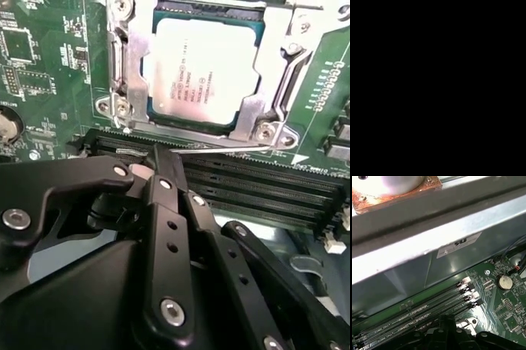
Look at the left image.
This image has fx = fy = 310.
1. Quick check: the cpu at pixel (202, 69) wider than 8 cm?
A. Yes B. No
B
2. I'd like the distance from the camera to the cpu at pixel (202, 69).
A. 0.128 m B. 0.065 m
A
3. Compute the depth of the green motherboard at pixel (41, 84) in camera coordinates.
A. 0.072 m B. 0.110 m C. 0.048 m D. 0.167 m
D
